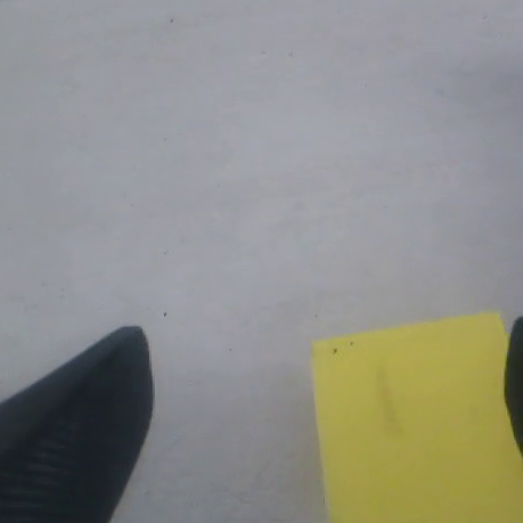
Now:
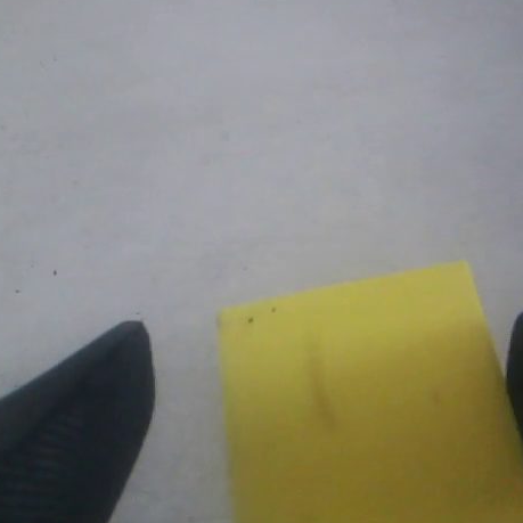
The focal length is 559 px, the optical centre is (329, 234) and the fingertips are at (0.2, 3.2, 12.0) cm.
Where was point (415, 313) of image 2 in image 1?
[460, 351]
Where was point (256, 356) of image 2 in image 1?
[340, 378]
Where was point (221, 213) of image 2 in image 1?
[299, 269]
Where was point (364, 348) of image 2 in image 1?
[421, 375]
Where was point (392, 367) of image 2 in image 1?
[442, 390]
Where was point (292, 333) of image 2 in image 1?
[366, 362]
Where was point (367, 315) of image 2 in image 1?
[423, 350]
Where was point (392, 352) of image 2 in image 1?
[442, 379]
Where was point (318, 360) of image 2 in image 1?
[387, 383]
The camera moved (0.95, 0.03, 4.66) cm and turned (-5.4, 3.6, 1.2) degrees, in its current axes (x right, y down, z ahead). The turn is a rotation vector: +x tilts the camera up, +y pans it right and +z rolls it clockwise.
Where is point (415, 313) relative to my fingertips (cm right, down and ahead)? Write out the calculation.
Same point in image 1: (460, 351)
Lens distortion: small
With the camera's turn undone = (460, 351) rotated by (5.4, -3.6, -1.2) degrees = (424, 293)
Disparity in y = 293 - 313 = -20 px
Pixels from centre = 293 - 234 = 59 px
Depth = (focal length * move down - pixels from centre * move ahead) / disparity = (559 * 0.03 - 59 * 4.66) / (-20) = (16.77 - 274.94) / (-20) = -258.17 / (-20) = 12.9 cm
Right of the camera = (x - centre x) * depth / focal length = (415 - 329) * 12.9 / 559 = 2.0 cm
Down from the camera = (y - centre y) * depth / focal length = (313 - 234) * 12.9 / 559 = 1.8 cm
From the fingertips = (right, down, depth) - fingertips = (2.0, 1.8, 12.9) - (0.2, 3.2, 12.0) = (1.8, -1.4, 0.9) cm
If I closed now, would that point be between the fingertips? maybe
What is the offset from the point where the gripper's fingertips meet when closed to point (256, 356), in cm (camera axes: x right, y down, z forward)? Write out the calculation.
Same point in image 1: (340, 378)
Lens distortion: small
With the camera's turn undone = (340, 378) rotated by (5.4, -3.6, -1.2) degrees = (307, 323)
Disparity in x = 307 - 256 = 51 px
Pixels from centre = 307 - 329 = -22 px
Depth = (focal length * move right - pixels from centre * move ahead) / disparity = (559 * 0.95 - (-22) * 4.66) / 51 = (531.05 - (-102.52)) / 51 = 633.57 / 51 = 12.4 cm
Right of the camera = (x - centre x) * depth / focal length = (256 - 329) * 12.4 / 559 = -1.6 cm
Down from the camera = (y - centre y) * depth / focal length = (356 - 234) * 12.4 / 559 = 2.7 cm
From the fingertips = (right, down, depth) - fingertips = (-1.6, 2.7, 12.4) - (0.2, 3.2, 12.0) = (-1.8, -0.5, 0.4) cm
If I closed now, would that point be between the fingertips? maybe
